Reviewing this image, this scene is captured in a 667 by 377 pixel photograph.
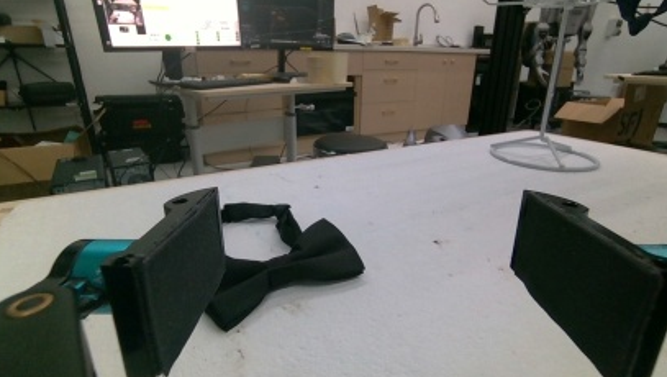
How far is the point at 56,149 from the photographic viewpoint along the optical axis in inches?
78.95

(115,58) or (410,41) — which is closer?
(115,58)

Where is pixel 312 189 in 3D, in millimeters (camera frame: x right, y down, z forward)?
(-23, 1, 384)

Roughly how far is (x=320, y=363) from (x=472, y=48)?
4.08m

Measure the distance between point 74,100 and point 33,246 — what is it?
8.688ft

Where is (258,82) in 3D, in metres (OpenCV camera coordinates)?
(-0.347, -0.487, 1.638)

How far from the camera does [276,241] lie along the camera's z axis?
0.28 m

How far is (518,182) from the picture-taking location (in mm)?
407

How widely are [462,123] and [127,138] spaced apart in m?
2.96

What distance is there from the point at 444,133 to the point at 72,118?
265.4cm

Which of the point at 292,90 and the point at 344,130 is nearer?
the point at 292,90

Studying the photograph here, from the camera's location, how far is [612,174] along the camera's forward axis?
0.44 metres

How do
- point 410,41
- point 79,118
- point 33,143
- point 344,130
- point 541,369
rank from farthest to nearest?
point 410,41 → point 344,130 → point 79,118 → point 33,143 → point 541,369

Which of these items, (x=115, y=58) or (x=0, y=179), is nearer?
(x=0, y=179)

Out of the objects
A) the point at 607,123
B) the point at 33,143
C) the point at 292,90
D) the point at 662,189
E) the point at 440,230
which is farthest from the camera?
the point at 33,143

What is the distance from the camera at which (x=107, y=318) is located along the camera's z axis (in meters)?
0.19

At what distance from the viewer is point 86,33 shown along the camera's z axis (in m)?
2.42

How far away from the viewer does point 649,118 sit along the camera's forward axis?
192.7cm

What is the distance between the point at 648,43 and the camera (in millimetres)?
3199

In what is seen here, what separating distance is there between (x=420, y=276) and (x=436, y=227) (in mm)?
79

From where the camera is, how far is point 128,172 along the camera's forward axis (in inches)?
59.77

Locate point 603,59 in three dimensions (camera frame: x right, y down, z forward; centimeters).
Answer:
(267.4, -127.3, 349.5)

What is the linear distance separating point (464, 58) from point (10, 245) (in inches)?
142.23
